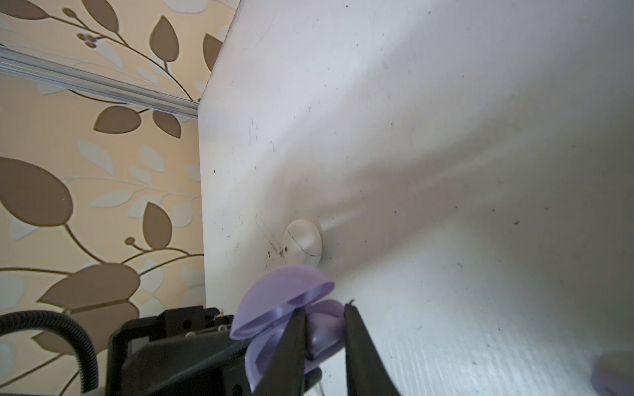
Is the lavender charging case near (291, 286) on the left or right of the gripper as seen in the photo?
Left.
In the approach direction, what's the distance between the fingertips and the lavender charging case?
Approximately 6 millimetres.
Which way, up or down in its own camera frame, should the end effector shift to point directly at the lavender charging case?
Up.
